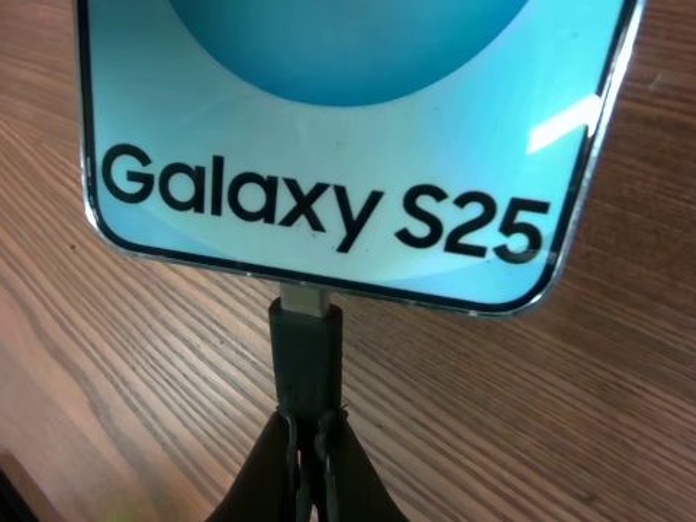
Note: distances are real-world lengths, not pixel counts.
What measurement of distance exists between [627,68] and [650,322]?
8.4 centimetres

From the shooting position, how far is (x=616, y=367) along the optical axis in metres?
0.162

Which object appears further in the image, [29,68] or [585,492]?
[29,68]

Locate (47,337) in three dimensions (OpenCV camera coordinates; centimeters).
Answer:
(-20.5, 5.2, 30.3)

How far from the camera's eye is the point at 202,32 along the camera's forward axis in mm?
61

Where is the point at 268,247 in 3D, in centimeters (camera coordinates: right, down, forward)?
(-1.2, -0.2, 6.9)

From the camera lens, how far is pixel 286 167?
0.065m

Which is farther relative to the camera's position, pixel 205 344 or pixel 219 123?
pixel 205 344

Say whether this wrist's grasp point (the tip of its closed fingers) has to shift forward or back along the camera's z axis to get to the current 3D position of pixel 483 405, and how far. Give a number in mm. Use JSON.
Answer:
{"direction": "forward", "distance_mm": 86}

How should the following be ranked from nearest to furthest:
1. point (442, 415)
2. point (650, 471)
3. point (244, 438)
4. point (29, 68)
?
point (650, 471) → point (442, 415) → point (244, 438) → point (29, 68)

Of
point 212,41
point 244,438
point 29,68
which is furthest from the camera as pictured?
point 29,68

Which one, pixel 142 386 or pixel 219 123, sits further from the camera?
pixel 142 386

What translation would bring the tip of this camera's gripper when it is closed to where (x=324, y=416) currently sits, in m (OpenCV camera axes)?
(0.003, -0.006, -0.009)

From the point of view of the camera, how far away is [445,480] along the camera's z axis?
0.185 metres

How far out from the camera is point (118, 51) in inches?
2.46

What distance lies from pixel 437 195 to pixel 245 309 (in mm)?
181

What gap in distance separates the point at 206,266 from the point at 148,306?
0.694ft

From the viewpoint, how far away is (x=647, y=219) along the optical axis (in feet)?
0.525

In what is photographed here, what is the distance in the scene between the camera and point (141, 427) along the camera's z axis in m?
0.260

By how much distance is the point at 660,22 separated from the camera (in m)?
0.160

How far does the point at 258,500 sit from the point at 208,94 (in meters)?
0.054

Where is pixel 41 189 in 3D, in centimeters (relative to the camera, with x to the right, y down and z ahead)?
(-21.4, -5.0, 31.0)

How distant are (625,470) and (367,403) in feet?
0.302

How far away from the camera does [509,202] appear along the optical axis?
6.2 centimetres

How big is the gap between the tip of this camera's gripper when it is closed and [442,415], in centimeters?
10.5

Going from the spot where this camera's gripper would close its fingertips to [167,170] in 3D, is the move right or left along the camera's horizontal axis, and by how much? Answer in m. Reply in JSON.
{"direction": "left", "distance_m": 0.019}
